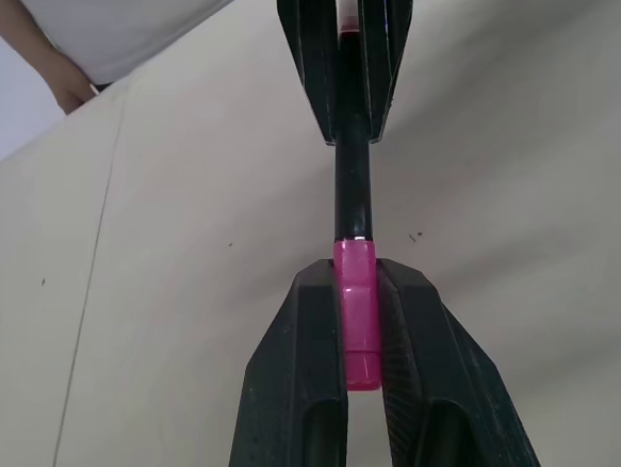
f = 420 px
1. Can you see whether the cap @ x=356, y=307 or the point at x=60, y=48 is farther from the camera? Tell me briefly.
The point at x=60, y=48 is more distant.
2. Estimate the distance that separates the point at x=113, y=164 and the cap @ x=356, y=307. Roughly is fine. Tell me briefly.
Around 15 inches, point to point.
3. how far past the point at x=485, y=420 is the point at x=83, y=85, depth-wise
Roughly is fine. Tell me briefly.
That's about 23 inches.
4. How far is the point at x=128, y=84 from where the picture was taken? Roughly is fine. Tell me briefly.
The point at x=128, y=84 sits about 22 inches away.
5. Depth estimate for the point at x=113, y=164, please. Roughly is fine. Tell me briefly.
It's 16 inches away.
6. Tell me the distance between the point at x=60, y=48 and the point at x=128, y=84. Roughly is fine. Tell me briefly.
6 inches
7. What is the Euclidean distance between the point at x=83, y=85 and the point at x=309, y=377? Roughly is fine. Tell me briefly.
It comes to 28 inches.
